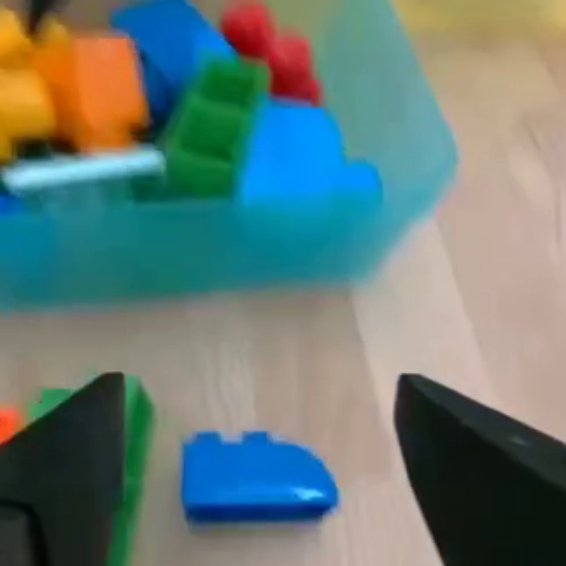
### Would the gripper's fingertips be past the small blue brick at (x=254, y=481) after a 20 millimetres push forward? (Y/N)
N

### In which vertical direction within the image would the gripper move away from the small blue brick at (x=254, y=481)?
up

